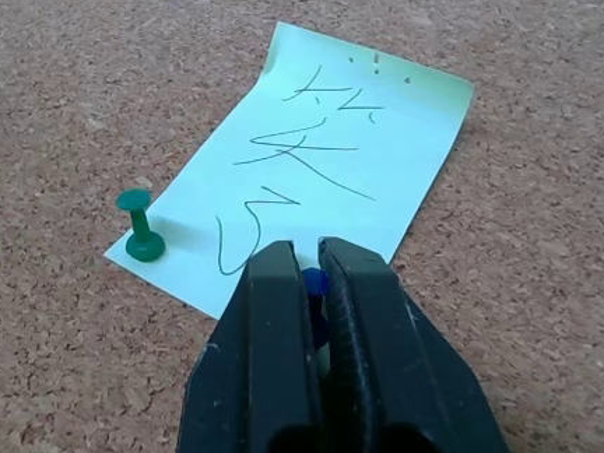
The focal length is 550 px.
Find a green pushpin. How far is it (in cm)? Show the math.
Position in the image: (141, 224)
Edges: (133, 189), (148, 262)
Apparent size = √((148 − 133)² + (262 − 189)²) = 75 px
Real size ≈ 1.5 cm
Depth = focal length × real size ÷ apparent size = 550 × 1.5 ÷ 75 = 11.0 cm
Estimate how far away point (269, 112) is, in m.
0.135
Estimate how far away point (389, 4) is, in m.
0.162
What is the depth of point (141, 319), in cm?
10.2
